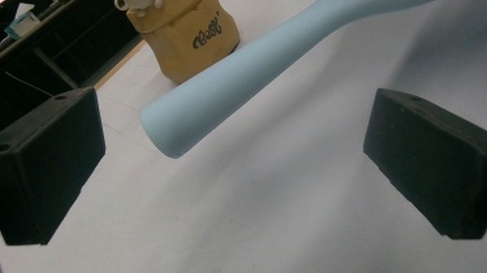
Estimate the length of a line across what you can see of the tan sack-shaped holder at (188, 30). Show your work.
Actual size: about 7.0 cm
Opposite edges: (150, 45), (218, 2)
Apparent size = sqrt((218 - 150)^2 + (45 - 2)^2) = 80 px
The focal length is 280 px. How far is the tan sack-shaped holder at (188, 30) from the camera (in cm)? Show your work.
Distance from the camera = focal length * actual size / apparent size = 280 * 7.0 / 80 = 24.5 cm
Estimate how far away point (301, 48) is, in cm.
12.3
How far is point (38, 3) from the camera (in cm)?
138.0
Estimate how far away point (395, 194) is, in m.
0.114
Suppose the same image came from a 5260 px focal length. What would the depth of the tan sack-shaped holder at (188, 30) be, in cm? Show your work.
Distance from the camera = focal length * actual size / apparent size = 5260 * 7.0 / 80 = 460.2 cm
